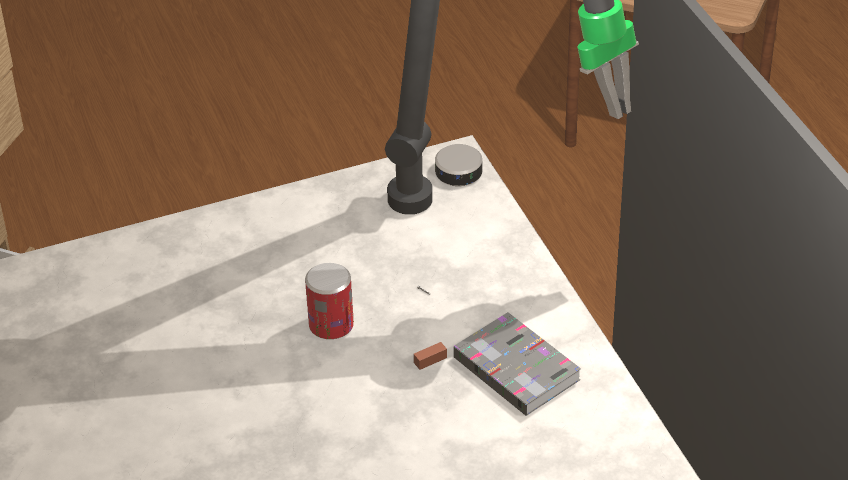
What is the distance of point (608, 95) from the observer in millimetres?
3044

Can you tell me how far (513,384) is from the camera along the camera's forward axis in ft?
9.882

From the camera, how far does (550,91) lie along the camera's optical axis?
15.787 feet

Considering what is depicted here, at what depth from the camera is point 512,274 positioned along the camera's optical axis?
10.627 feet

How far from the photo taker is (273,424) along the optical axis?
2994mm

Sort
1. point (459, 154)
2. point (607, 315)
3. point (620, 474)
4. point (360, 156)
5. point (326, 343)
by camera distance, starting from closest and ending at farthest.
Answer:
point (620, 474) → point (326, 343) → point (459, 154) → point (607, 315) → point (360, 156)

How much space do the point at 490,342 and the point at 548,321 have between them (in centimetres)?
12.4

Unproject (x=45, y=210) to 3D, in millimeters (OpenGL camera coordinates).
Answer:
(-891, 69, -4509)

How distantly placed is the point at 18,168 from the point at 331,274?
1.766 meters

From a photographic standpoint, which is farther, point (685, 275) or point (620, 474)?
point (685, 275)

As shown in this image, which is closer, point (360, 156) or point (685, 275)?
point (685, 275)

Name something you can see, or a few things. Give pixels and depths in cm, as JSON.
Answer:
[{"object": "book", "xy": [517, 363], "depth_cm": 304.6}, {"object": "block", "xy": [430, 355], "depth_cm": 306.9}]

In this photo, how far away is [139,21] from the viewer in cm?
507.4

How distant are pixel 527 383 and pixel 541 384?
0.022m

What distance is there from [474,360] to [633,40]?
56.6 cm

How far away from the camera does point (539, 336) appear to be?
3090 mm

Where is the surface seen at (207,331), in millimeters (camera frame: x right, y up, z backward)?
(-356, -151, -3151)

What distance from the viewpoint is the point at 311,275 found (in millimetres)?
3085
